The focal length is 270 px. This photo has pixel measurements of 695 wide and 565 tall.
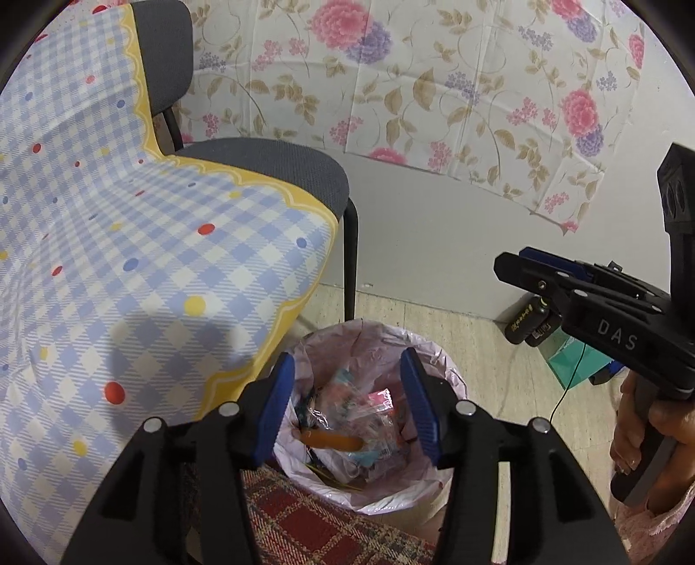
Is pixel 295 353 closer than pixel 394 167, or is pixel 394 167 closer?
pixel 295 353

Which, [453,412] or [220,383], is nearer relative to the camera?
[453,412]

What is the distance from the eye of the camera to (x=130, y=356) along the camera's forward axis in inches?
4.89

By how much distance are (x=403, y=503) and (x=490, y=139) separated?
0.610 meters

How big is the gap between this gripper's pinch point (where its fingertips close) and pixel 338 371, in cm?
32.4

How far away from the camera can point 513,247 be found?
1.893ft

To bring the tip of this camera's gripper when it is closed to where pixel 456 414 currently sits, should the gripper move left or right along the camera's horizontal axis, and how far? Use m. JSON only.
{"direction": "right", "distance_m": 0.034}

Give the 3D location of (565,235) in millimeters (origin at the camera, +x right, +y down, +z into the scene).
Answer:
(562, -150, 509)

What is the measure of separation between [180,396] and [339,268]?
2.023ft

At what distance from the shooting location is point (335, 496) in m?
0.235

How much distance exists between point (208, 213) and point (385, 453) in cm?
41.0

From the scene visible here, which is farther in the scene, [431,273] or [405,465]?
[431,273]

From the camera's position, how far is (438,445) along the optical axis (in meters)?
0.064

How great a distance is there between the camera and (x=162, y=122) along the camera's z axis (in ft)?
1.447

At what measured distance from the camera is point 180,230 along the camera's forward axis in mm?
197

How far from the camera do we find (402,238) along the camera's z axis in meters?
0.627

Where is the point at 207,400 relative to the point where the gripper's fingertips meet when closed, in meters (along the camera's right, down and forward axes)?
(-0.096, 0.040, 0.027)

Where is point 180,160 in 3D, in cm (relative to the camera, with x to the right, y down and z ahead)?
(-24.6, -19.8, 30.6)

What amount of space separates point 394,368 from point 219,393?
0.320m

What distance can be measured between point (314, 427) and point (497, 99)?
65.9 centimetres

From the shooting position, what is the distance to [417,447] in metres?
0.390

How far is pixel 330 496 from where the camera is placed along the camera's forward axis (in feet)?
0.768

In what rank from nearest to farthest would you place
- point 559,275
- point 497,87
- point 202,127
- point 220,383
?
point 559,275
point 220,383
point 497,87
point 202,127

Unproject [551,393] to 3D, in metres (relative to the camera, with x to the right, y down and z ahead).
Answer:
(0.674, 0.331, 0.650)

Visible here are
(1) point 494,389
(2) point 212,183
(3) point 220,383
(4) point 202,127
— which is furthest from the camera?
(1) point 494,389

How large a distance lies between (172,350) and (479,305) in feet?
2.633

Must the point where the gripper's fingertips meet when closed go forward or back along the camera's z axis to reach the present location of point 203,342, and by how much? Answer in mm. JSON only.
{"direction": "forward", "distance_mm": 25}
